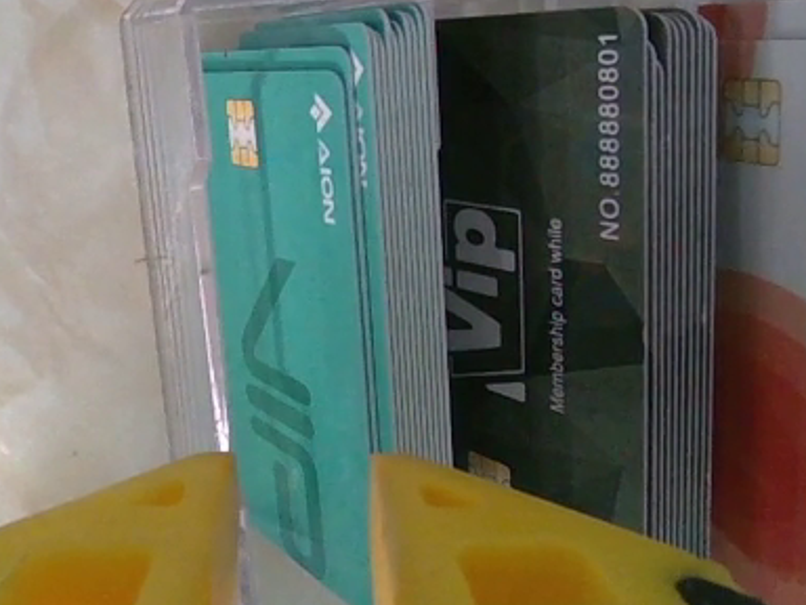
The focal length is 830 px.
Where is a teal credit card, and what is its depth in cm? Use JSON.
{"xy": [284, 183], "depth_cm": 12.7}
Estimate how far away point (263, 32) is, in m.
0.131
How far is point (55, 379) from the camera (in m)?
0.174
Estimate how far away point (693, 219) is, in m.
0.106
